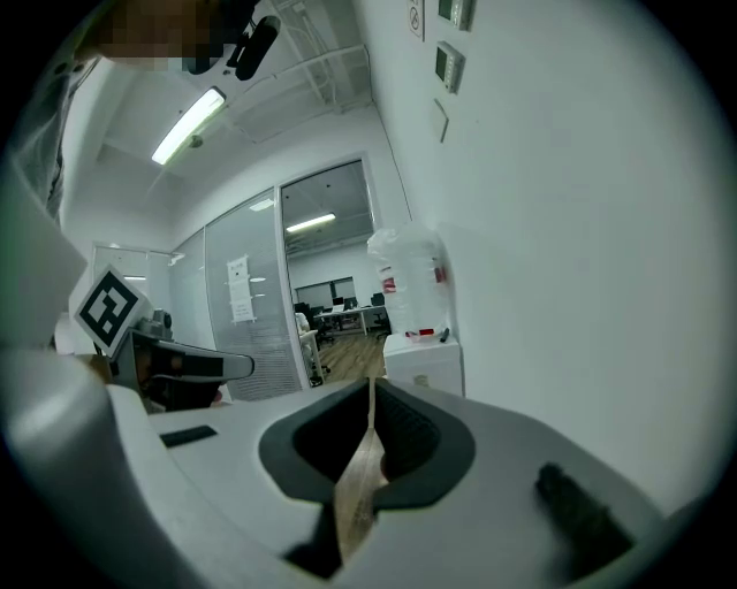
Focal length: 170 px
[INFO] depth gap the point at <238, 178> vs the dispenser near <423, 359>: 1.02m.
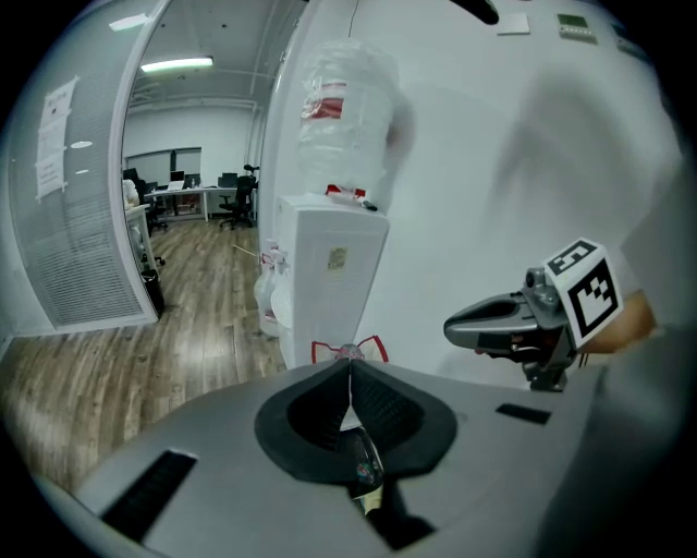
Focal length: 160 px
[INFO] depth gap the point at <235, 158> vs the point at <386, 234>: 2.39m.
